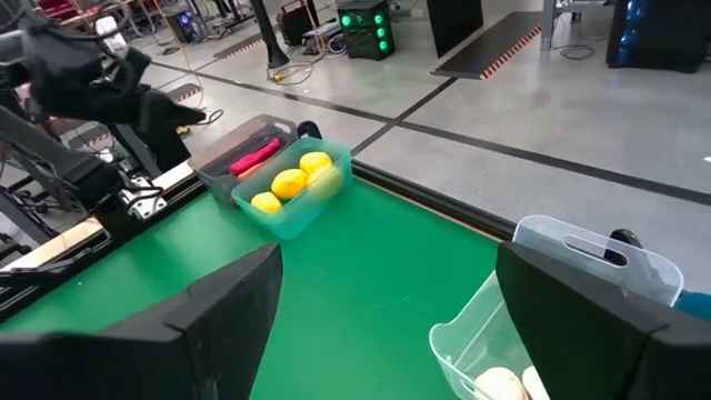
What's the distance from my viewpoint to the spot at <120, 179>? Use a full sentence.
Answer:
The z-distance from the camera to the spot at <120, 179> is 0.67 m.
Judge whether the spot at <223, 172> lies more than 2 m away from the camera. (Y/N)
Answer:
N
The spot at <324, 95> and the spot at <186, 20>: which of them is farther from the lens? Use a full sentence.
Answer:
For the spot at <324, 95> versus the spot at <186, 20>, the deeper object is the spot at <186, 20>.
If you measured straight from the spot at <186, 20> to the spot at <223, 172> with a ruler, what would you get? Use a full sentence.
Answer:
The actual distance between the spot at <186, 20> and the spot at <223, 172> is close to 5.65 m.
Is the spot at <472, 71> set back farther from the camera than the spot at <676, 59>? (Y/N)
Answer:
Y
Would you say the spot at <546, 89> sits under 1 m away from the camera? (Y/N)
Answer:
N
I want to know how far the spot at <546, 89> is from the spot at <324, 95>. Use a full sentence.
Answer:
The distance of the spot at <546, 89> from the spot at <324, 95> is about 1.80 m.
